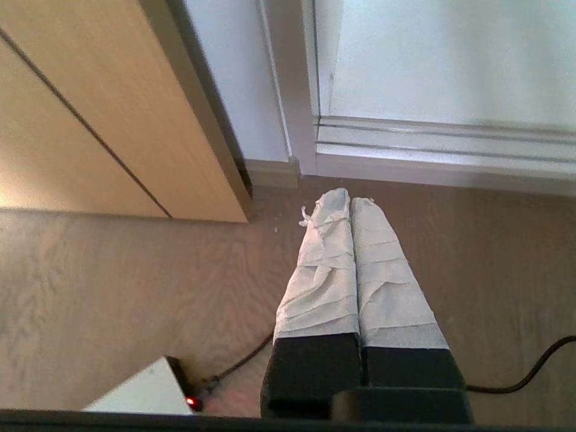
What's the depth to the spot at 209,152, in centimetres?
It's roughly 50.9 centimetres from the lens.
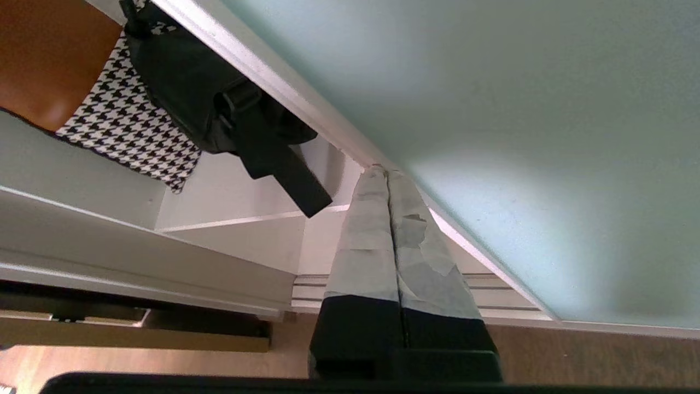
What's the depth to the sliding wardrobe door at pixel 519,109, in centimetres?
It's roughly 9.6 centimetres from the lens.
